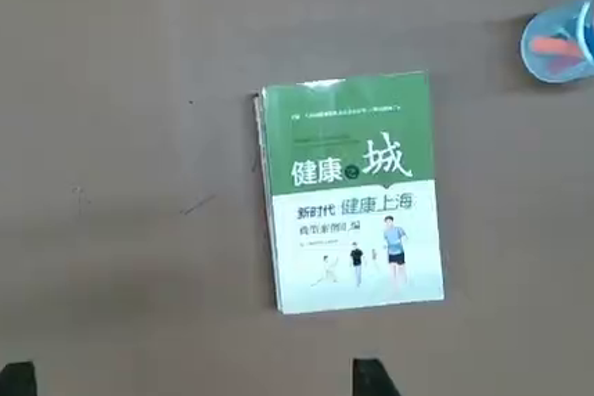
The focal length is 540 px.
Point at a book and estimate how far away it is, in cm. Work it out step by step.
Pixel: (345, 144)
Edges: (340, 79), (361, 306)
Span in the image = √((361 − 340)² + (306 − 79)²) = 228 px
Real span ≈ 23.9 cm
Distance = focal length × real span ÷ span in the image = 540 × 23.9 ÷ 228 = 56.6 cm
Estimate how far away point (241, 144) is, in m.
0.593
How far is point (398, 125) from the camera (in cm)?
55.3
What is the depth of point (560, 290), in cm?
61.2
